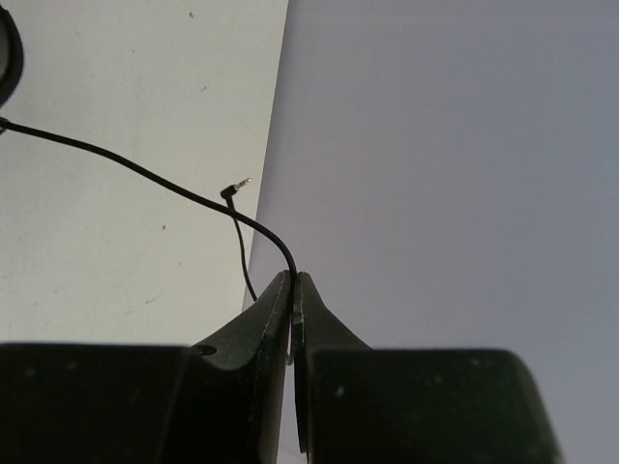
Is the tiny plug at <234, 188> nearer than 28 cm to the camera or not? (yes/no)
No.

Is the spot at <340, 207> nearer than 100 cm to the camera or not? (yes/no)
Yes.

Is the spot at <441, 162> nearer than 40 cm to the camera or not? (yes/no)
No.

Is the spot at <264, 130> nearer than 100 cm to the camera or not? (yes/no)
Yes.

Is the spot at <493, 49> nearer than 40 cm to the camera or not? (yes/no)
No.

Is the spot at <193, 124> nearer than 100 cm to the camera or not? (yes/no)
Yes.

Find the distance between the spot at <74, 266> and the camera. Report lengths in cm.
44.2

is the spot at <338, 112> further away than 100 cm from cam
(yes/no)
No.

